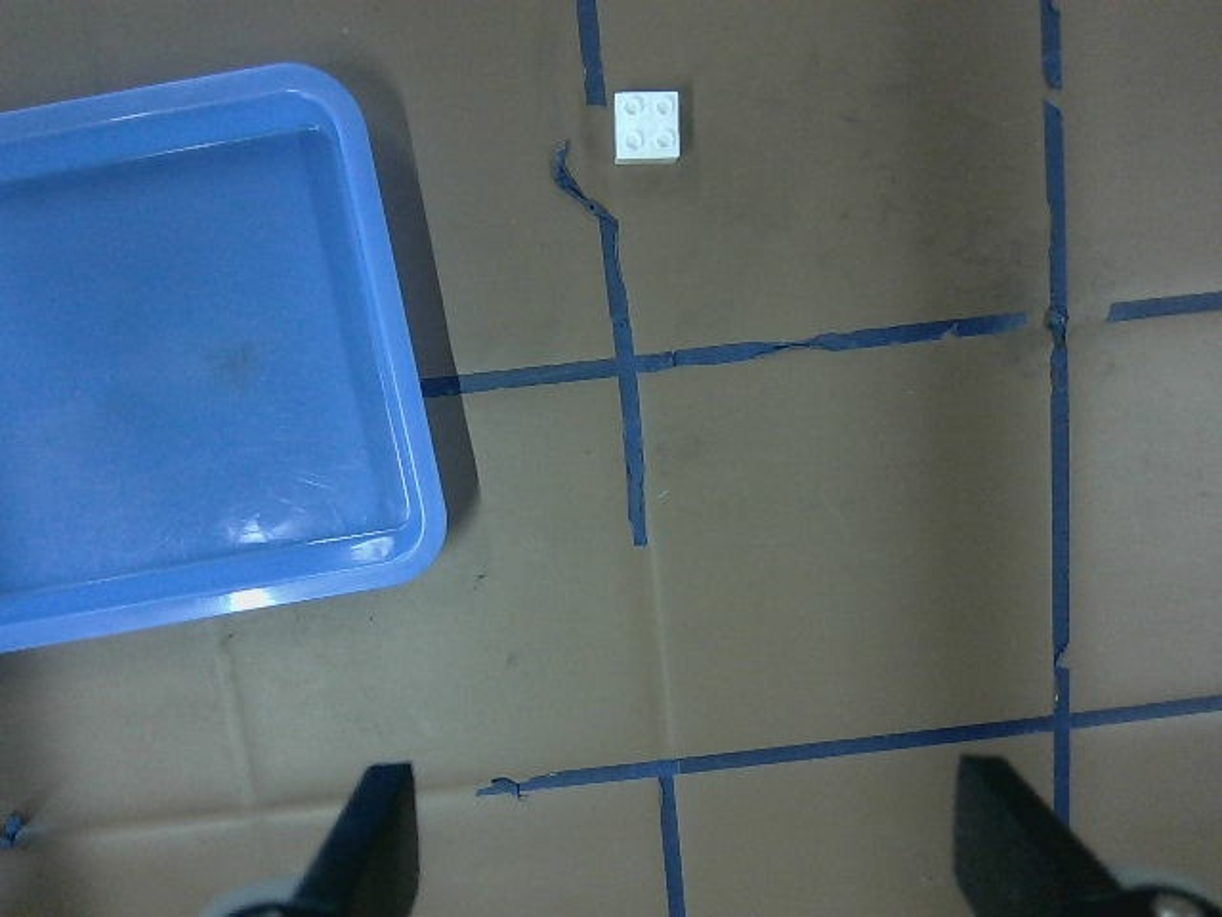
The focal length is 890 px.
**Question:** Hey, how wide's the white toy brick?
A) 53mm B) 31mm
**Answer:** B

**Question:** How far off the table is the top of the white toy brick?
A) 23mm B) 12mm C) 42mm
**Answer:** A

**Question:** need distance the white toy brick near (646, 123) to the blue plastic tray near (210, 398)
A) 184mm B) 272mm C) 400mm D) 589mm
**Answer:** B

